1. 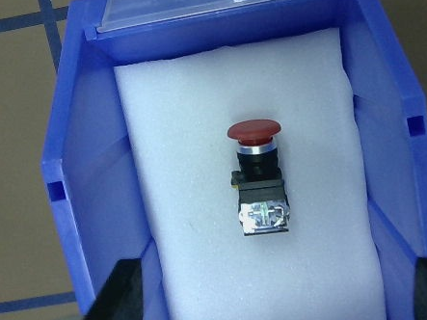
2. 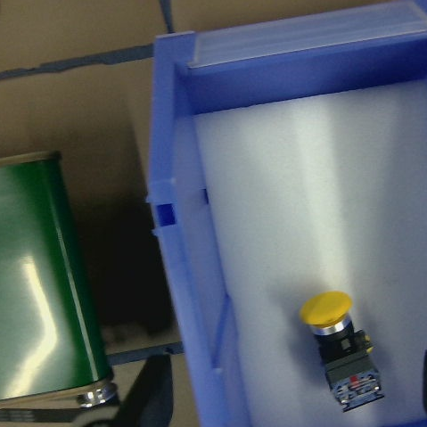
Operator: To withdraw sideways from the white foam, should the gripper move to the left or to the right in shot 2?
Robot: left
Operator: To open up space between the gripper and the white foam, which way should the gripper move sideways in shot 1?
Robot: left
